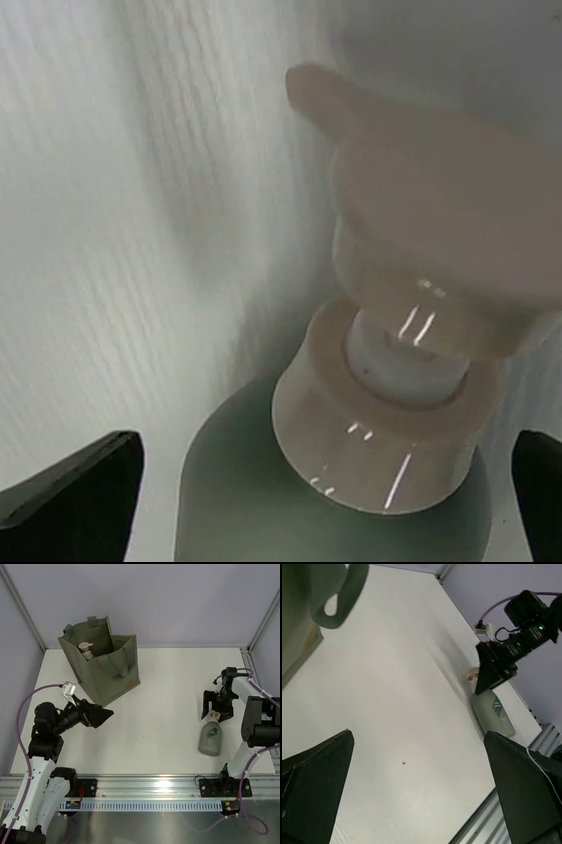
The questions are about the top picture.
Input: Under 1.4 cm from my fingertips to the grey-green bottle @ column 326, row 554? (yes/no)
Output: No.
